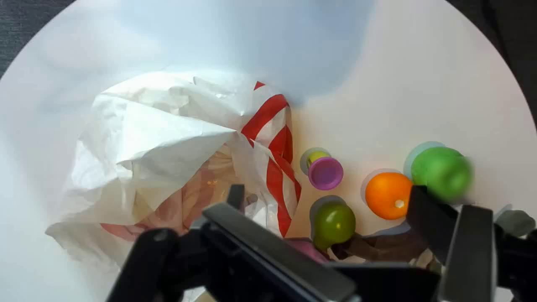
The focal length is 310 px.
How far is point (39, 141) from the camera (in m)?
0.469
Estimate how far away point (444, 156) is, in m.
0.465
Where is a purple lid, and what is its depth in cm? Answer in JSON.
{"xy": [325, 171], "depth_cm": 44.6}
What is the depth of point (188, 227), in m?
0.504
